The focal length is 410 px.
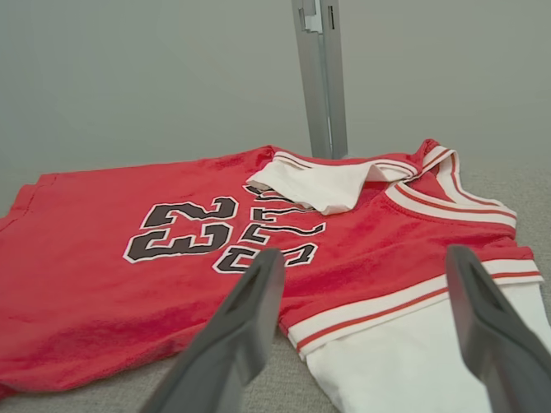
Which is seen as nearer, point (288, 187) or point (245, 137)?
point (288, 187)

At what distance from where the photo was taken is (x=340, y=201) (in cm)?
34.0

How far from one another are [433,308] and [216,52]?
0.66 m

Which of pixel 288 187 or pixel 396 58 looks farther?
pixel 396 58

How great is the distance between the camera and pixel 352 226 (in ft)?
1.03

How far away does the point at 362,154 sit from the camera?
2.611ft

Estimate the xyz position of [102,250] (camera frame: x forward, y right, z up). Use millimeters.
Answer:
(351, -136, -36)

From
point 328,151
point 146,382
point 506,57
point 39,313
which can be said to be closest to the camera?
point 146,382

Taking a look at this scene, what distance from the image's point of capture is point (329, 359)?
20.8 centimetres

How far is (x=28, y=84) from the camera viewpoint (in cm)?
92.7

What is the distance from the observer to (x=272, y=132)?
32.10 inches

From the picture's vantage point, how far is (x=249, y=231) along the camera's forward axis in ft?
1.05

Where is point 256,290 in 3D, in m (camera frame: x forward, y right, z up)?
(0.093, -0.004, -0.019)

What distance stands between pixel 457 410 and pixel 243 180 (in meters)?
0.31

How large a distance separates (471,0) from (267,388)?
2.161 ft

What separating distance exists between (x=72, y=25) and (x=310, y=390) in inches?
33.37

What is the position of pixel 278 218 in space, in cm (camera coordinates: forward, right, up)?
(34.4, 0.3, -1.0)

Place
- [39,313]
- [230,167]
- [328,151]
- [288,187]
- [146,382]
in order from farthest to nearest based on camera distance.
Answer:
[328,151], [230,167], [288,187], [39,313], [146,382]

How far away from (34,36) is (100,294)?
2.504 ft

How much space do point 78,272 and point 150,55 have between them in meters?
0.59

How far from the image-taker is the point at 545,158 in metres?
0.68

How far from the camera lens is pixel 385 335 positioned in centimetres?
22.0
